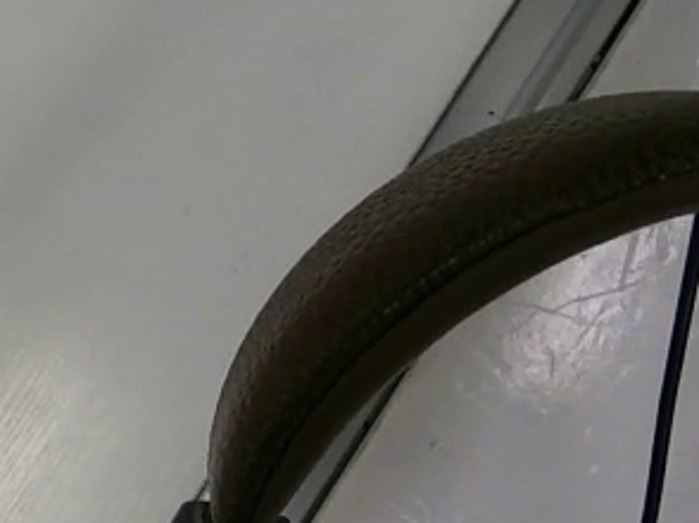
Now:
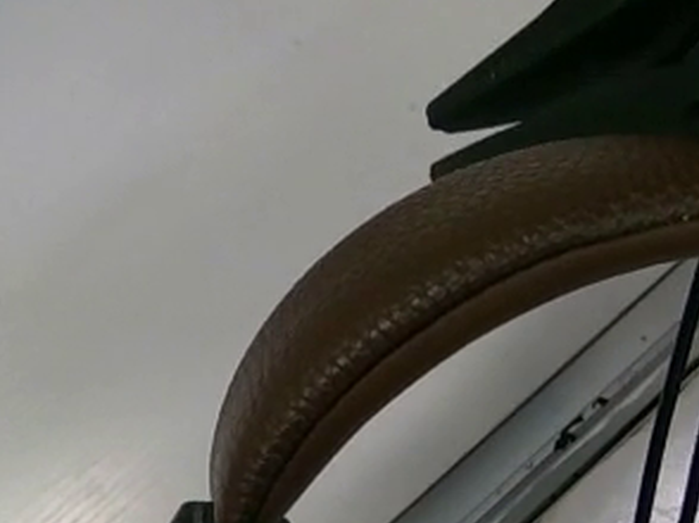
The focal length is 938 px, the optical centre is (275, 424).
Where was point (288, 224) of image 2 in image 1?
[40, 92]
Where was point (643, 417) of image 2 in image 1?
hidden
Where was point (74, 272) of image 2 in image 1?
out of view
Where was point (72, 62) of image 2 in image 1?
out of view
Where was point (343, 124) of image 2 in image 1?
out of view
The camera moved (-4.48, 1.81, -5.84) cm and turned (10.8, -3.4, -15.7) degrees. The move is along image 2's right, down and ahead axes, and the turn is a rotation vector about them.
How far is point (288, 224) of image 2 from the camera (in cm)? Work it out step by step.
In image 1: (40, 92)
Lens distortion: small
Without the rotation = (40, 92) rotated by (-10.8, 3.4, 15.7) degrees = (177, 241)
Shift in x = 177 - 288 = -111 px
Pixels from centre = 177 - 275 = -98 px
Depth = (focal length * move right - pixels from centre * move ahead) / shift = (938 * (-4.48) - (-98) * (-5.84)) / (-111) = (-4202.24 - 572.32) / (-111) = -4774.56 / (-111) = 43.0 cm
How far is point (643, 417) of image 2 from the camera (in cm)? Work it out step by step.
In image 1: hidden, so can't triangulate
Depth by eye ~ 42.5 cm
